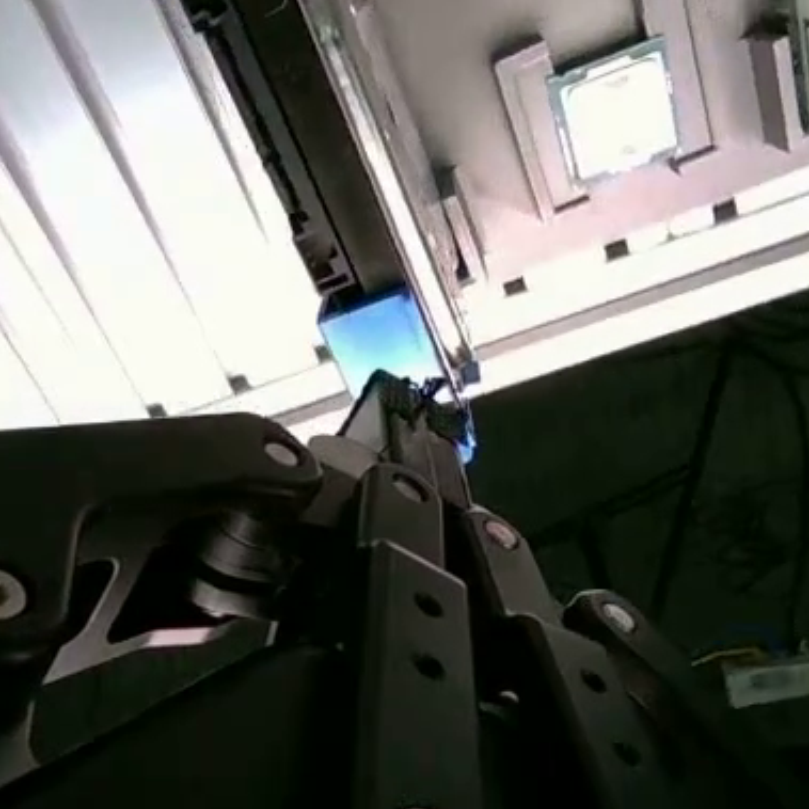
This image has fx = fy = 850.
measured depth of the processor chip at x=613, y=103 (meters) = 0.27
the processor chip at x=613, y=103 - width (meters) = 0.04
